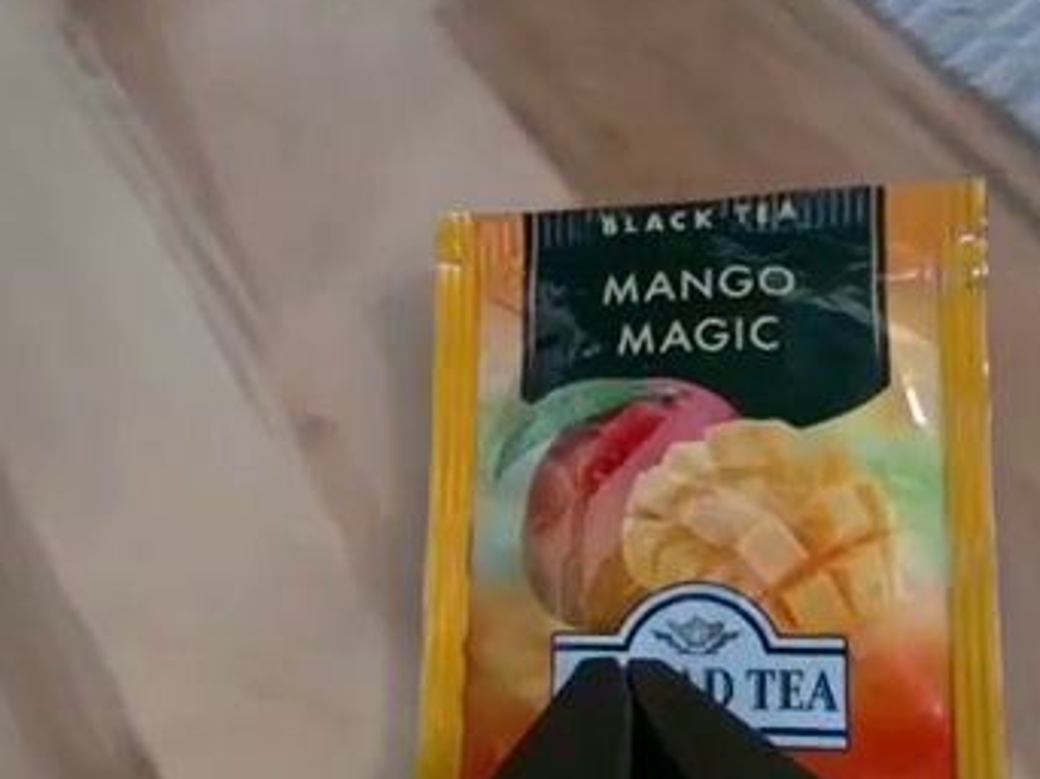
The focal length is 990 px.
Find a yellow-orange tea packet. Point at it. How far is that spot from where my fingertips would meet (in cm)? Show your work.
Where the fingertips would meet: at (640, 697), depth ≈ 10.9 cm
Yellow-orange tea packet: at (713, 491), depth ≈ 10.3 cm
Ahead = object depth - fingertip depth = 10.3 - 10.9 = -0.6 cm
Right of the fingertips ≈ 0.7 cm
Down from the fingertips ≈ -2.2 cm
Total distance = √(ahead² + right² + down²) = √((-0.6)² + 0.7² + (-2.2)²) = 2.4 cm
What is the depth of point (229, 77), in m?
0.131
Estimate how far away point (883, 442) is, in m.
0.100
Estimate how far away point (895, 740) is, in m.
0.096
